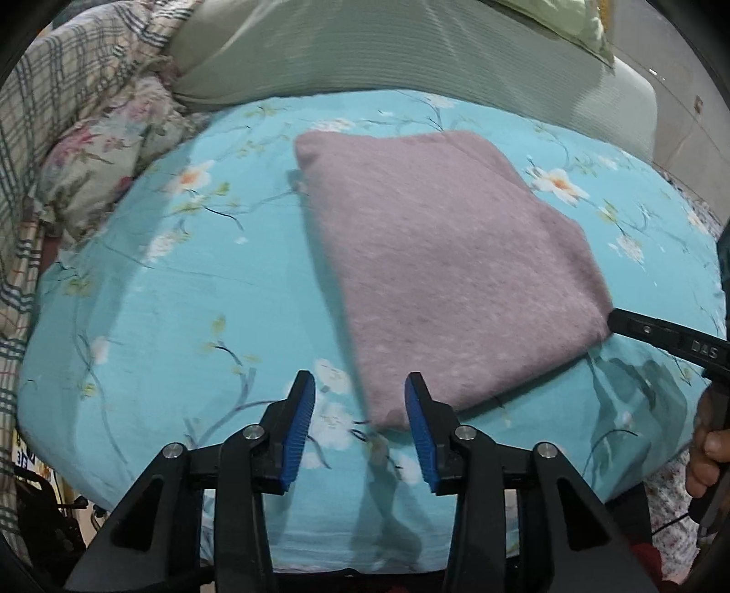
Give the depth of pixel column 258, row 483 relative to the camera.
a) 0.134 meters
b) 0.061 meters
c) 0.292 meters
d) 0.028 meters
b) 0.061 meters

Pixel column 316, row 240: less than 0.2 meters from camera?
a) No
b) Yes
a) No

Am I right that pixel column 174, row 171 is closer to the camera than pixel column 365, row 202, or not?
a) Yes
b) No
b) No

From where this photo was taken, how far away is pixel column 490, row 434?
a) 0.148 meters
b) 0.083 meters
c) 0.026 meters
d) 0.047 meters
a) 0.148 meters

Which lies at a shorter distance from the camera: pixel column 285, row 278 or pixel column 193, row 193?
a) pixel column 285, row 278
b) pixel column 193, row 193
a) pixel column 285, row 278

